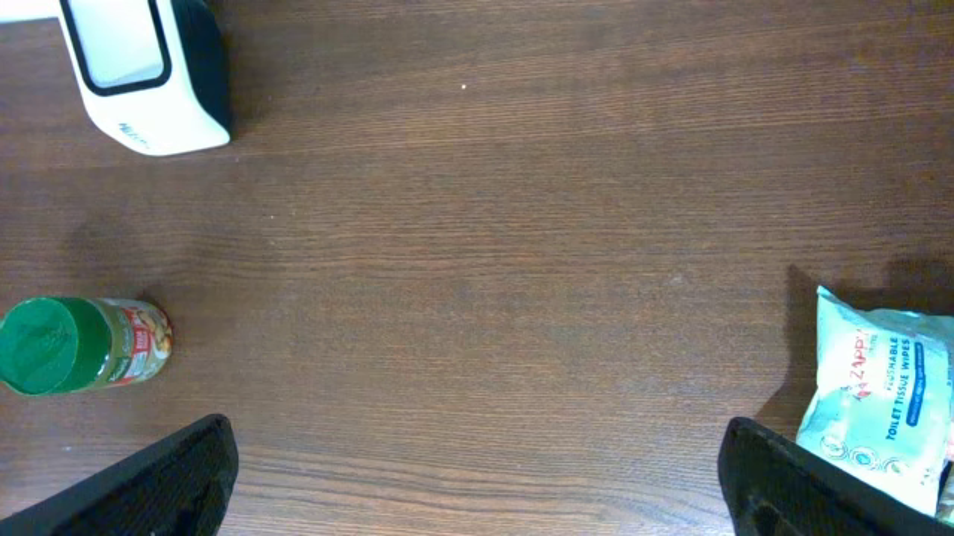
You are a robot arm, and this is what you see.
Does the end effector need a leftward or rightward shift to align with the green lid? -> left
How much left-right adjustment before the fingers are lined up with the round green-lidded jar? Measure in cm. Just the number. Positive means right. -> -25.8
